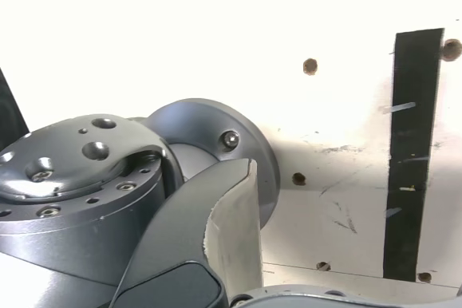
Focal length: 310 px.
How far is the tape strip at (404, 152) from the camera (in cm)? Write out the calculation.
True size ~ 2.0 cm
Edges: (390, 151), (429, 155)
Apparent size = sqrt((429 - 390)**2 + (155 - 151)**2) = 39 px
Distance from the camera = focal length * true size / apparent size = 310 * 2.0 / 39 = 15.9 cm
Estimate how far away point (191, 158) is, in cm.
18.8
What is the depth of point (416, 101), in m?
0.157
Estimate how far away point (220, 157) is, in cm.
18.9
